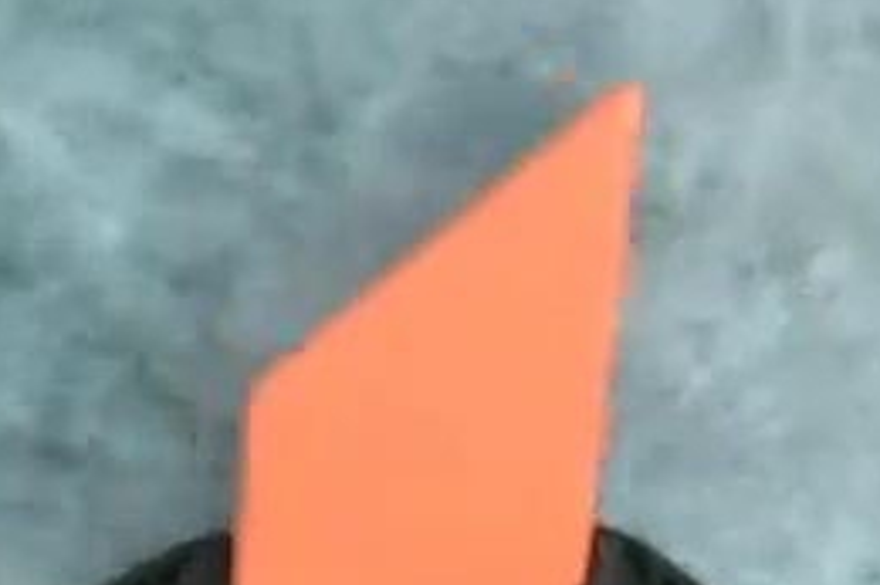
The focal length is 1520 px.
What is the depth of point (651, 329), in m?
0.115
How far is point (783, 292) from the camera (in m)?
0.114
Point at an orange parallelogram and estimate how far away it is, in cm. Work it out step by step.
Pixel: (424, 441)
Opposite edges: (238, 508), (587, 553)
Size in pixels = √((587 - 238)² + (553 - 508)²) = 352 px
Actual size ≈ 2.5 cm
Depth = focal length × actual size / size in pixels = 1520 × 2.5 / 352 = 10.8 cm
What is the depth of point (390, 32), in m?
0.109
